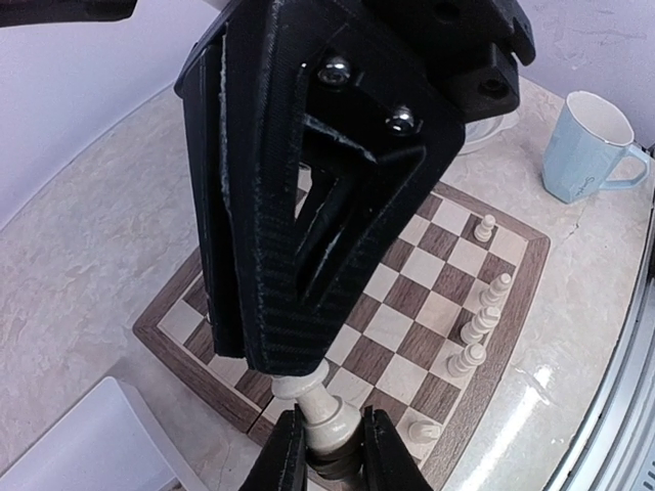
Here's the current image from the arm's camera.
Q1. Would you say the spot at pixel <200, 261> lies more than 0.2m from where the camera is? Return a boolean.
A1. true

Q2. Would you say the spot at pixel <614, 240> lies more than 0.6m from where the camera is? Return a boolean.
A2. false

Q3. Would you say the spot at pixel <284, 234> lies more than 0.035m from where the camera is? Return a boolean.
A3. true

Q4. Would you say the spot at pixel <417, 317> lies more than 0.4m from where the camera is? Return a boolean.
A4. false

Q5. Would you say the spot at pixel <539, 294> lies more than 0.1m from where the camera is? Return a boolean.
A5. true

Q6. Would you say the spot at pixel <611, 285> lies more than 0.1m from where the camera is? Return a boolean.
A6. true

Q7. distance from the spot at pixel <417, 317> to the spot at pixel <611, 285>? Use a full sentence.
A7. The estimated distance from the spot at pixel <611, 285> to the spot at pixel <417, 317> is 0.231m.

